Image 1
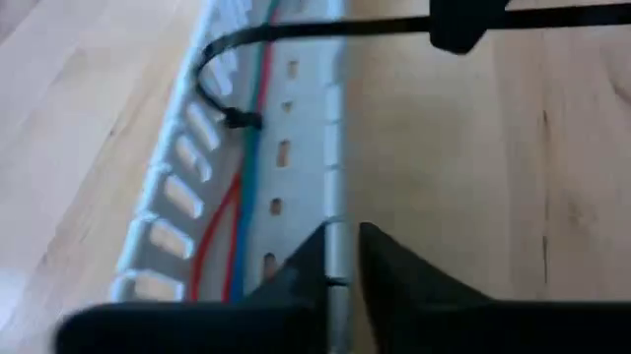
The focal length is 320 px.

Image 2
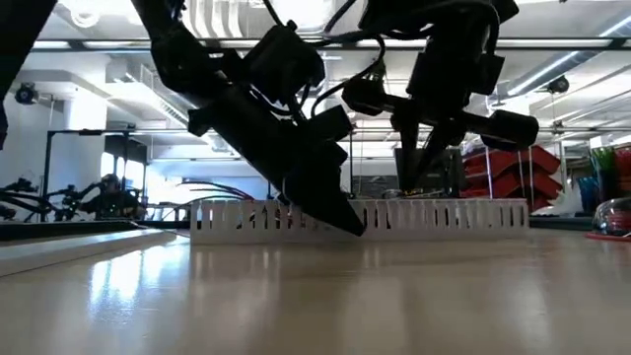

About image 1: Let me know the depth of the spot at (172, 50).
171mm
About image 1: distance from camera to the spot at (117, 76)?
164mm
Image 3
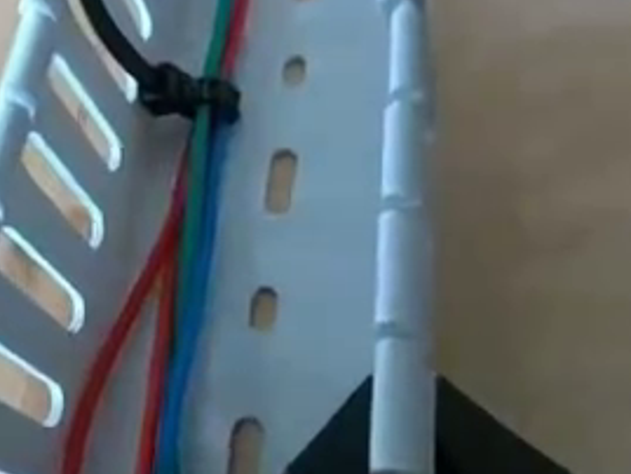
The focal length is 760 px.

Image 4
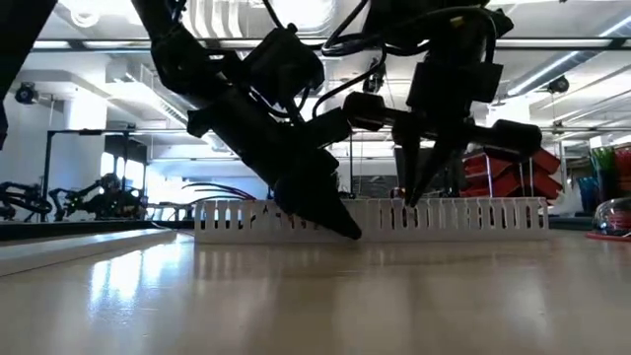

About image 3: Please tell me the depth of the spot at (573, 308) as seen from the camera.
120mm
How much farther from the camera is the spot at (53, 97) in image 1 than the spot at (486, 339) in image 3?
39mm
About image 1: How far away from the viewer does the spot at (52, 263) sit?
120mm
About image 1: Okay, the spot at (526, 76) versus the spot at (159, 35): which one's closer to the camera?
the spot at (526, 76)
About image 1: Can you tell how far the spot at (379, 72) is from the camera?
158mm
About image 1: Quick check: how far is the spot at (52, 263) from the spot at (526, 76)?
220mm
